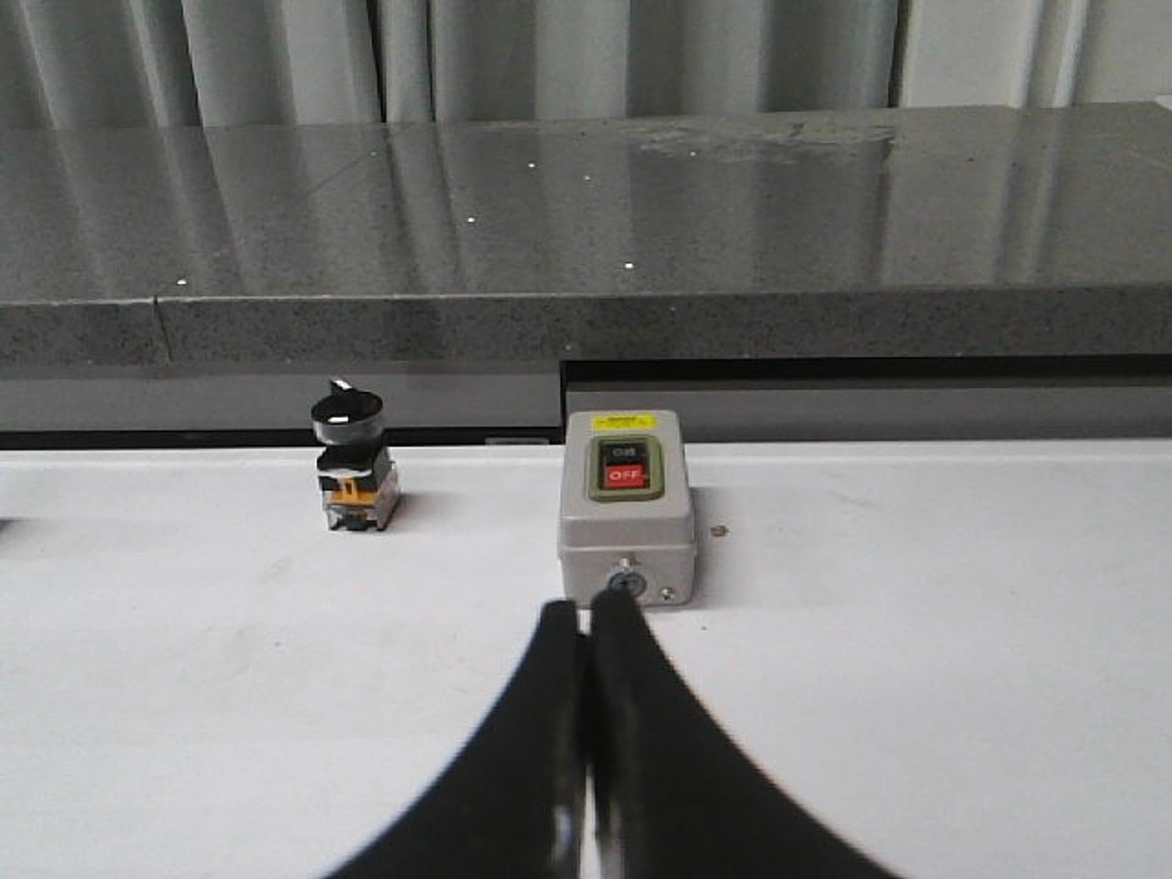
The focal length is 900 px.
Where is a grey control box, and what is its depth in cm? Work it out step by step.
Pixel: (629, 520)
Edge pixels: (560, 509), (692, 506)
Size in the image = sqrt((692 - 560)^2 + (509 - 506)^2) = 132 px
Physical size ≈ 5.6 cm
Depth = focal length * physical size / size in the image = 900 * 5.6 / 132 = 38.2 cm
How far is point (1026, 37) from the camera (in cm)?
97.6
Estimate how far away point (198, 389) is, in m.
0.54
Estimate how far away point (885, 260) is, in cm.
51.8
